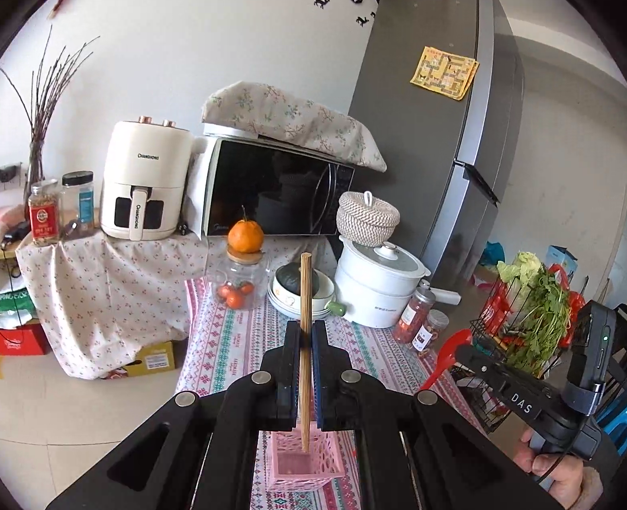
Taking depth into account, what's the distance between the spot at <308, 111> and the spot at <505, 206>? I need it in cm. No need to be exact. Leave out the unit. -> 306
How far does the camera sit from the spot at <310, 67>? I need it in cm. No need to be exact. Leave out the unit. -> 83
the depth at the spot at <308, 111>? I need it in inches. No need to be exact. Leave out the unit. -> 22
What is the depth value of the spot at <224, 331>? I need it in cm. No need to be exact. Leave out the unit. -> 48
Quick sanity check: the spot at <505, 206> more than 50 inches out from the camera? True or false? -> true
